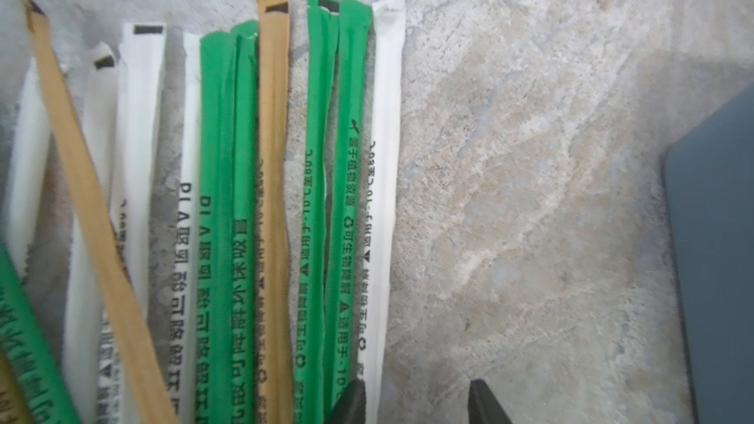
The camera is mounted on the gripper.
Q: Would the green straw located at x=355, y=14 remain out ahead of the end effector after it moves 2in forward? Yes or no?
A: yes
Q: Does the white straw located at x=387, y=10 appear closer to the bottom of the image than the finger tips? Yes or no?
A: no
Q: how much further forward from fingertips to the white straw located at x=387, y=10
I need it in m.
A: 0.097m
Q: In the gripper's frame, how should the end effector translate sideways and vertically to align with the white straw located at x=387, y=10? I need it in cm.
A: 1.4cm to the left and 10.7cm up
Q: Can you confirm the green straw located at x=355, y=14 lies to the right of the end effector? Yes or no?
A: no
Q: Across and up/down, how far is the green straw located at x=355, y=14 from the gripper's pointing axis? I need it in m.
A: 0.029m to the left and 0.105m up
